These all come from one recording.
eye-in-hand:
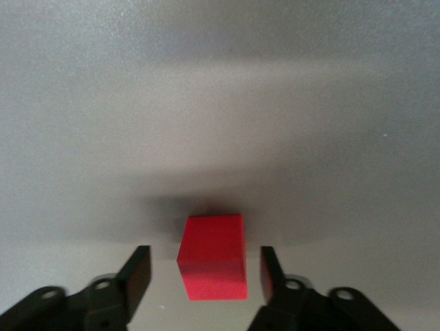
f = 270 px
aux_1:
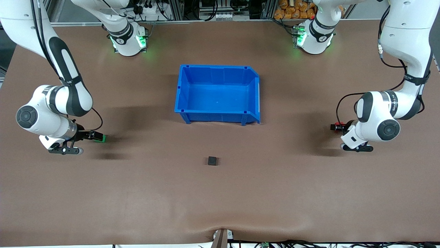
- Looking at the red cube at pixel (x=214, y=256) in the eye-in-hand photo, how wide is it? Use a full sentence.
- The physical width of the red cube at pixel (x=214, y=256) in the eye-in-hand photo comes out to 3.5 centimeters.
